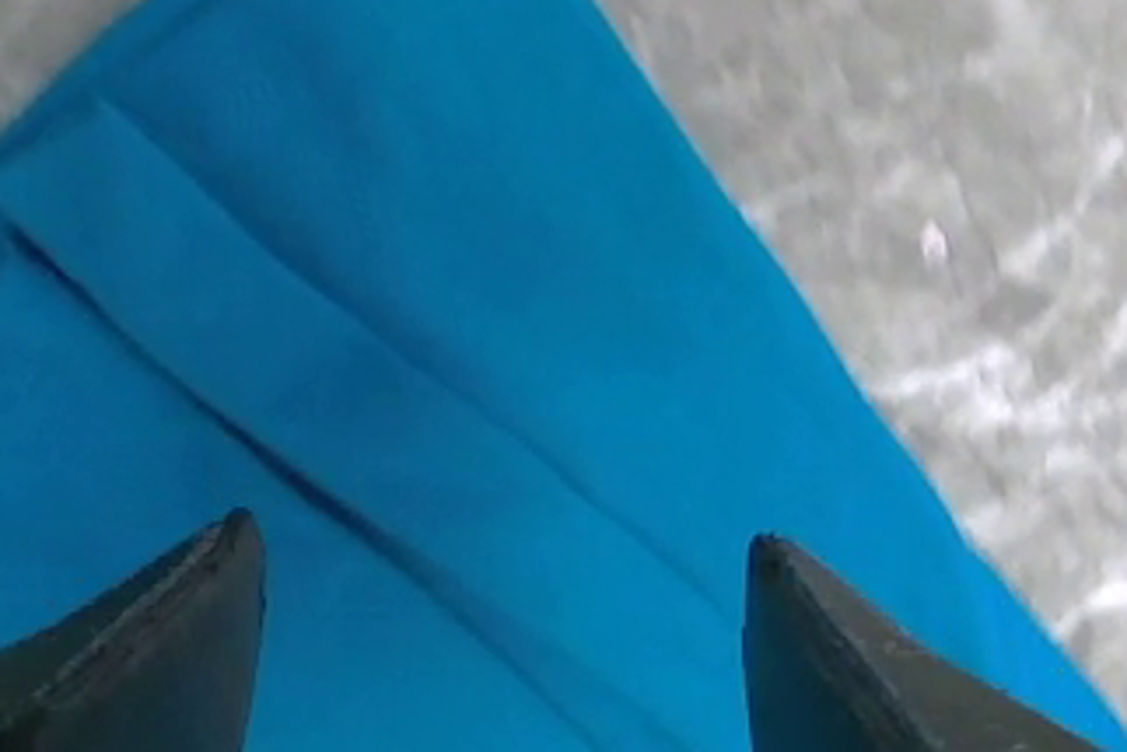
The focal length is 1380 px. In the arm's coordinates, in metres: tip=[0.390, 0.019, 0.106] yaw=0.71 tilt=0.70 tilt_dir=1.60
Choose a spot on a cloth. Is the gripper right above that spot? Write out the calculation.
Cloth: pixel (355, 250)
Where the gripper would land: (267, 331)
Gap right in the image ≈ 0.015 m
Gap up in the image ≈ 0.012 m
Image right, in the arm's axes = (cos(yaw), sin(yaw)) = (cos(0.71), sin(0.71)) = (0.758, 0.652)
Image up, in the arm's axes = (-sin(yaw), cos(yaw)) = (-0.652, 0.758)
Move = gap right × image right + gap up × image up = 0.015 × (0.758, 0.652) + 0.012 × (-0.652, 0.758) = (0.004, 0.019) m
Goal = tip + move = (0.390, 0.019) + (0.004, 0.019) = (0.394, 0.038) m
Length of the move = √(0.004² + 0.019²) = 0.019 m
Lined up (within 0.02 m)? 0.019 < 0.02, so yes
